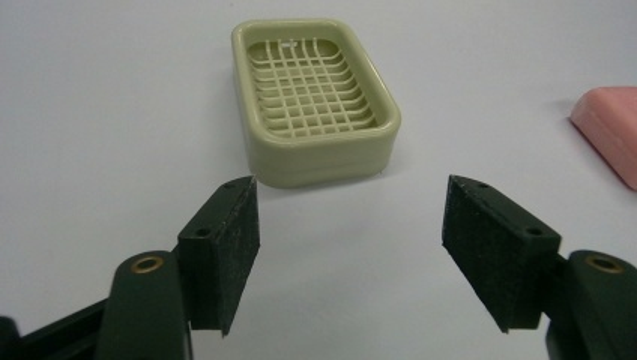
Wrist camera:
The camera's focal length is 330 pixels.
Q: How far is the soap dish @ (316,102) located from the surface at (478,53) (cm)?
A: 17.6
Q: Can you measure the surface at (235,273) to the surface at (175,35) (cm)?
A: 24.8
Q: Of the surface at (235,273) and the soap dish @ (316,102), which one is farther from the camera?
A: soap dish @ (316,102)
